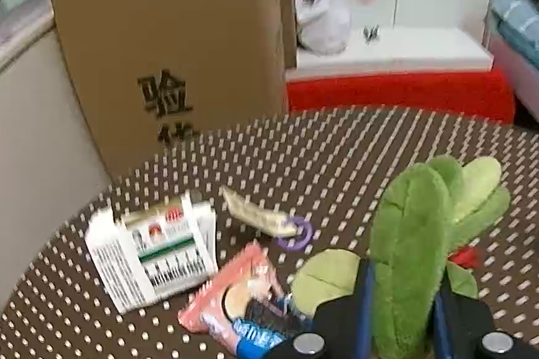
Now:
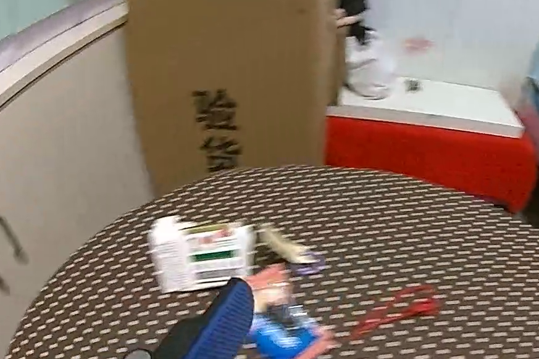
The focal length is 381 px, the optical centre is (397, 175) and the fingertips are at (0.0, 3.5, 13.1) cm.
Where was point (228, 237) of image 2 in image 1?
[177, 220]
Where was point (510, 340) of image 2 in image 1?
out of view
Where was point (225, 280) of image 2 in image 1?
[187, 281]
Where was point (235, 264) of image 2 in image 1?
[194, 257]
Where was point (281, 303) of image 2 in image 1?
[265, 297]
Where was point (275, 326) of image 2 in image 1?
[266, 331]
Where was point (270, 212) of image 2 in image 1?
[237, 181]
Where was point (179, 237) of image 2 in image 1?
[122, 233]
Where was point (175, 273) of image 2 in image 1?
[124, 285]
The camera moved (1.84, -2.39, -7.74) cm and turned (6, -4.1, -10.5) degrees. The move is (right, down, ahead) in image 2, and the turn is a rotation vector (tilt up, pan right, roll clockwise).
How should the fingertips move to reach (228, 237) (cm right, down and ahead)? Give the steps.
Same point in image 1: (177, 220)
Lens distortion: too large to triangulate
Depth ~ 26.3 cm
Right of the camera ~ -12.7 cm
Down from the camera ~ 4.7 cm
From the fingertips = (right, down, depth) - fingertips = (-12.7, 4.7, 26.3) - (0.0, 3.5, 13.1) = (-12.7, 1.2, 13.2) cm
Is that point where the fingertips would close? no
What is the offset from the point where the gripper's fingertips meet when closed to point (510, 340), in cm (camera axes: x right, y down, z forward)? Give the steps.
Same point in image 1: out of view, so can't triangulate
Depth ~ 27.9 cm
Right of the camera ~ 9.2 cm
Down from the camera ~ 13.5 cm
From the fingertips = (right, down, depth) - fingertips = (9.2, 13.5, 27.9) - (0.0, 3.5, 13.1) = (9.2, 10.0, 14.8) cm
Is that point where the fingertips would close? no
